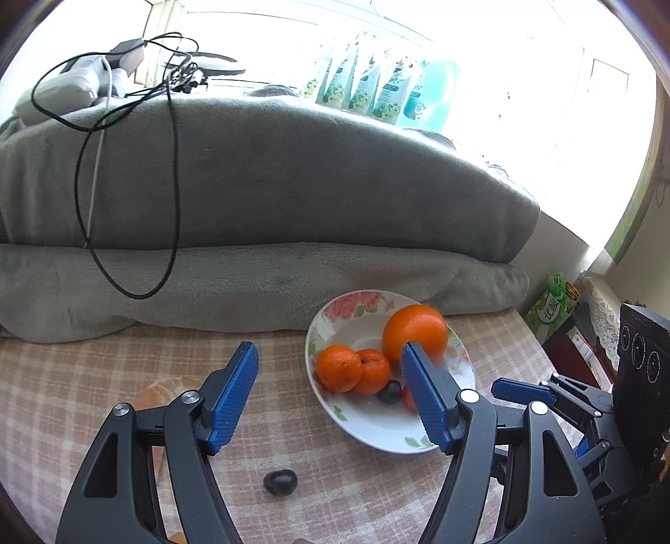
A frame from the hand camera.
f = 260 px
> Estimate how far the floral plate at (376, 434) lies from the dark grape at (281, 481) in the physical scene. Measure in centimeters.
8.1 centimeters
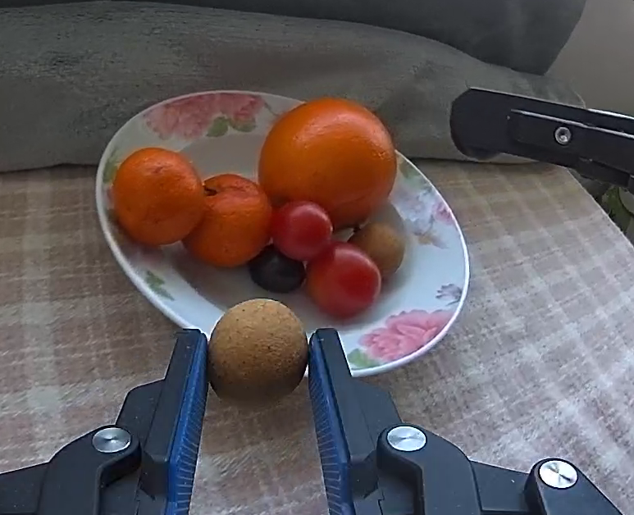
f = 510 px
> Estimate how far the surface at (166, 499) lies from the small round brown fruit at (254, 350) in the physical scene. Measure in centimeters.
4.7 centimeters
